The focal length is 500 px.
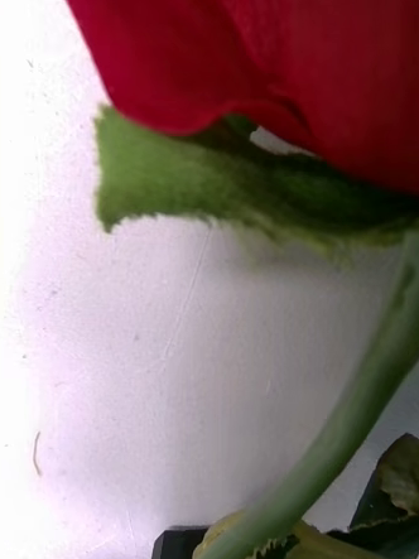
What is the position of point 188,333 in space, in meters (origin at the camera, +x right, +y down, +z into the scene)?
(-0.004, 0.009, 0.085)

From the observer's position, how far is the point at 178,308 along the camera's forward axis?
0.08 metres

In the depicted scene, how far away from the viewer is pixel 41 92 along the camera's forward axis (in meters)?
0.07

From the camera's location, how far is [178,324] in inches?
3.32

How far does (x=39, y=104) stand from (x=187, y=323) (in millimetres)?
41

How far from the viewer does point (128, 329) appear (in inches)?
3.36

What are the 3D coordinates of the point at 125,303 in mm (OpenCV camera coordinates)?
(-14, 4, 84)

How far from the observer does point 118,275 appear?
82mm

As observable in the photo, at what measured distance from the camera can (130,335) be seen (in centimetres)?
8.6

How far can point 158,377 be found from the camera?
3.45 inches

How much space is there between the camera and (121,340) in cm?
8.6

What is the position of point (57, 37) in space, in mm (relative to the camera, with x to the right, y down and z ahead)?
(-22, -35, 72)

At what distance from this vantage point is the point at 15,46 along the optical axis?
7.3cm
